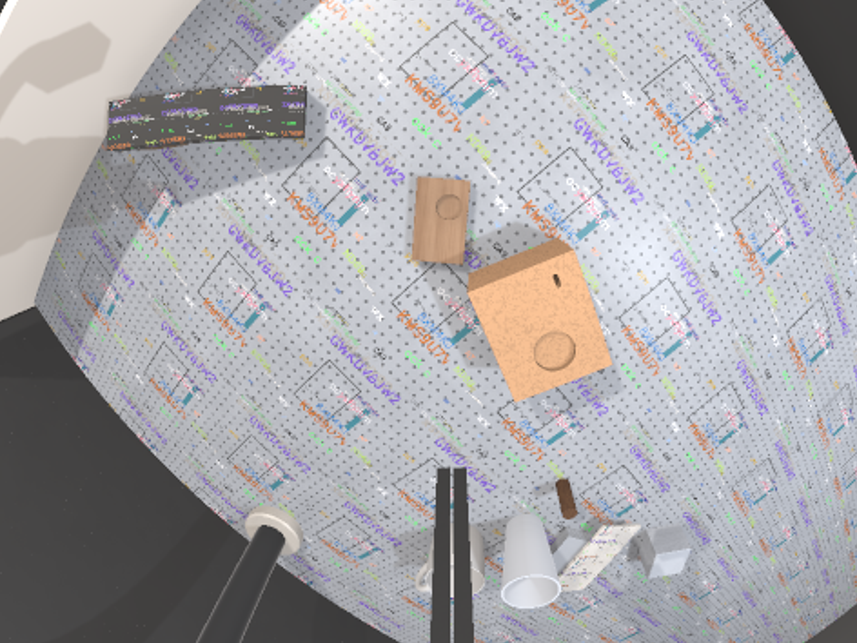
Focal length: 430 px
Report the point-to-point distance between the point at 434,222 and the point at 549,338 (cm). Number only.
15.1
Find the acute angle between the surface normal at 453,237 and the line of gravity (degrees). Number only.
0
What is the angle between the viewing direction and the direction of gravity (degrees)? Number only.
20
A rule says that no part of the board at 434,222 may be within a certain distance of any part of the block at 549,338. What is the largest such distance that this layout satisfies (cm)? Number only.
1.3
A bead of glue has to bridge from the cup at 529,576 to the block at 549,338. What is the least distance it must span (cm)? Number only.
20.7
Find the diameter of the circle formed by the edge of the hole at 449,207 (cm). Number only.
2.5
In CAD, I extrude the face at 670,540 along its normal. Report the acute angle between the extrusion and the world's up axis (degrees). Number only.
90
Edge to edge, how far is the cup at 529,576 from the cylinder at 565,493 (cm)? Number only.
4.8
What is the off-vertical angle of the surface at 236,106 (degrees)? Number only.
71
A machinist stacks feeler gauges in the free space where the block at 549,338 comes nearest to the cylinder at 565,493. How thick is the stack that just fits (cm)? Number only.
16.9
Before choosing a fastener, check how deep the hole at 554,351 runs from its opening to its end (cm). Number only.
0.7
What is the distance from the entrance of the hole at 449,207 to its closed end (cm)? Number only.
0.6
